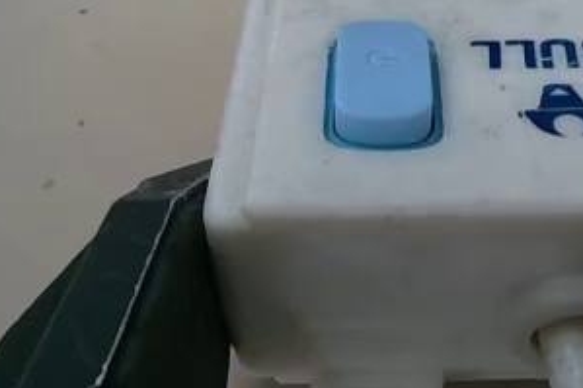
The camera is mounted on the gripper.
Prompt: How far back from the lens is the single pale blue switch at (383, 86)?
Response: Roughly 82 mm.

